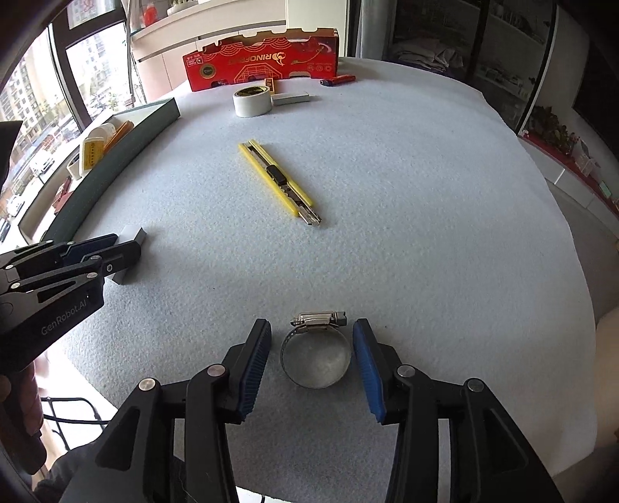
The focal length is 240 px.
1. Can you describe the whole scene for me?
A table with a pale grey covering fills most of the view, with a few tools and small items spread across it. Black gripper parts reach in from the bottom and left edges. There is a window with buildings outside on the left, and dark glass-fronted shelves in the background on the right.
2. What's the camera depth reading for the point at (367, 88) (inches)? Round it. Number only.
12
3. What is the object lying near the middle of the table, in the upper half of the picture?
A yellow utility knife
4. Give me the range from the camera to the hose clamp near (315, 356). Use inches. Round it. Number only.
5
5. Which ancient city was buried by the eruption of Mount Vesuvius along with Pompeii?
Herculaneum
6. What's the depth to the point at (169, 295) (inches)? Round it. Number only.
5
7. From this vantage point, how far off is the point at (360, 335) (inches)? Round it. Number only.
4
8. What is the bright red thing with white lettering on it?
A cardboard box
